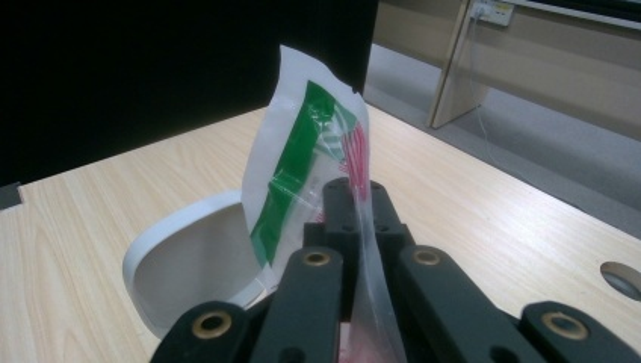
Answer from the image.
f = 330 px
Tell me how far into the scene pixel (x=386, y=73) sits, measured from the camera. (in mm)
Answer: About 2413 mm
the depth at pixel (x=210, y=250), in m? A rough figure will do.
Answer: About 0.16 m
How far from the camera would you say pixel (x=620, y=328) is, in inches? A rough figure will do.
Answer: About 12 in
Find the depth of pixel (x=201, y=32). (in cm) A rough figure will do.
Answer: About 61 cm
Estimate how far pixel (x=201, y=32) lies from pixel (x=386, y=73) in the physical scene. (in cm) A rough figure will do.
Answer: About 201 cm
